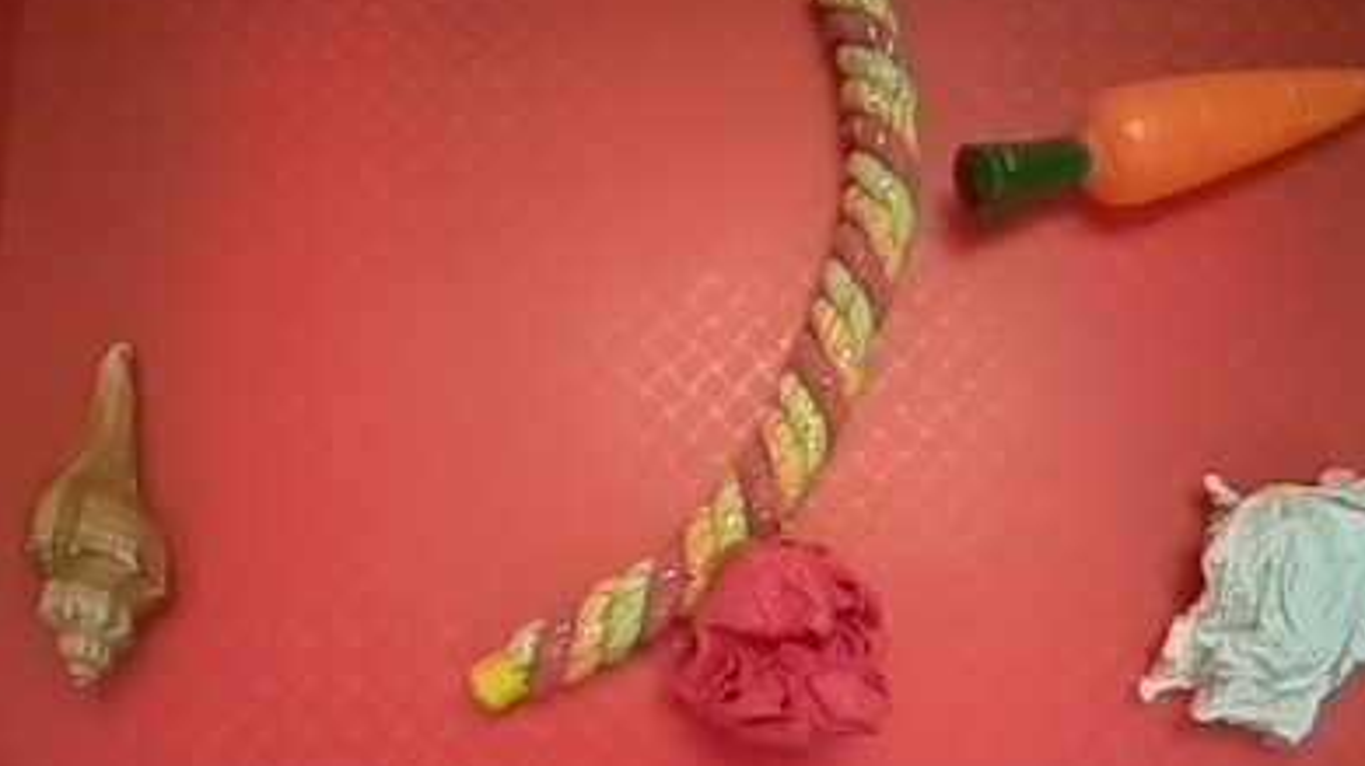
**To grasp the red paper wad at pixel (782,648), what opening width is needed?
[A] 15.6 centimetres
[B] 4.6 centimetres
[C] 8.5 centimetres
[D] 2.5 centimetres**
B

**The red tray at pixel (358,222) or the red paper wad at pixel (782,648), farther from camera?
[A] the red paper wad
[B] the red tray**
B

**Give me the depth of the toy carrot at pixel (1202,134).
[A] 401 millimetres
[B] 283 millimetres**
B

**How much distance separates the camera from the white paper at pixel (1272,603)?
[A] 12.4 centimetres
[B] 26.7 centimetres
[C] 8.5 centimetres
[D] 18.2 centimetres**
B

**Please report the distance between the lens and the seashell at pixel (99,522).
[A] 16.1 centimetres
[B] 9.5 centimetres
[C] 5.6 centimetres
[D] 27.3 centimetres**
D

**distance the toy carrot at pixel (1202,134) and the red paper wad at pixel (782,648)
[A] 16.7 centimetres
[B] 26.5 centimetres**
A

